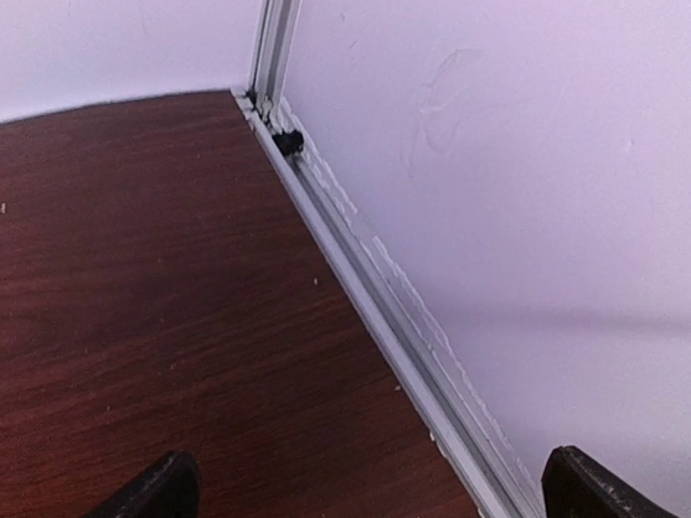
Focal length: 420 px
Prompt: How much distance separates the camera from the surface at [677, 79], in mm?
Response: The camera sees the surface at [677, 79] at a depth of 119mm.

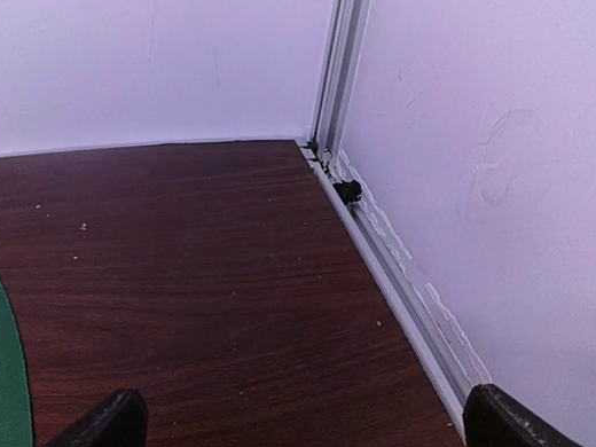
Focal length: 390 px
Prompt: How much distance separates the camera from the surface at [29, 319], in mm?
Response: The camera sees the surface at [29, 319] at a depth of 209mm.

